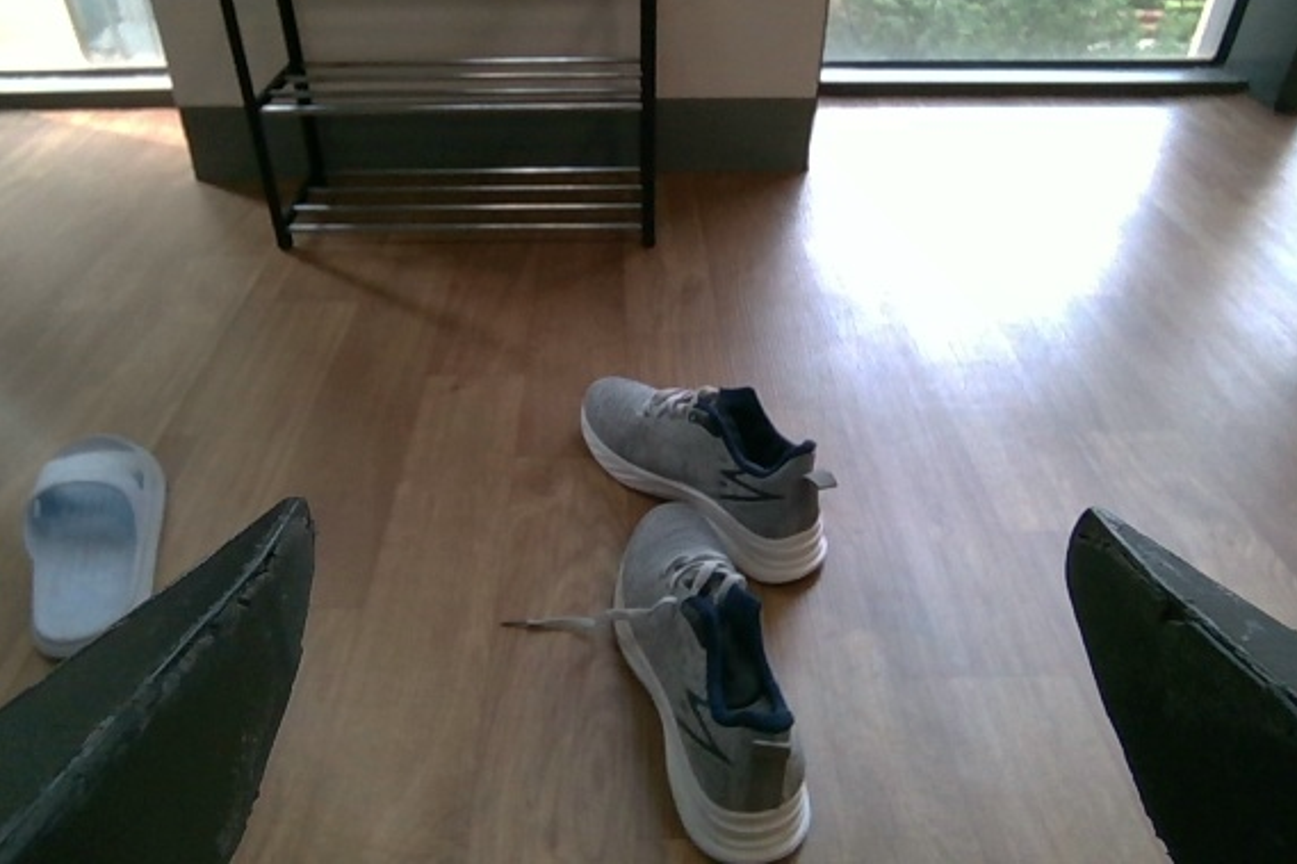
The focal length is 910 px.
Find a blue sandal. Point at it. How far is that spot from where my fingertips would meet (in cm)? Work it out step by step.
Where the fingertips would meet: at (689, 531), depth ~ 10.0 cm
Blue sandal: at (90, 534), depth ~ 74.9 cm
Forward = object depth - fingertip depth = 74.9 - 10.0 = 64.9 cm
Right of the fingertips ~ -44.7 cm
Down from the fingertips ~ 15.0 cm
Distance = sqrt(forward**2 + right**2 + down**2) = sqrt(64.9**2 + (-44.7)**2 + 15.0**2) = 80.2 cm
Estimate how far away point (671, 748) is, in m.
0.584
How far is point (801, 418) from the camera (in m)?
0.909
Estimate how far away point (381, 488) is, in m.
0.826
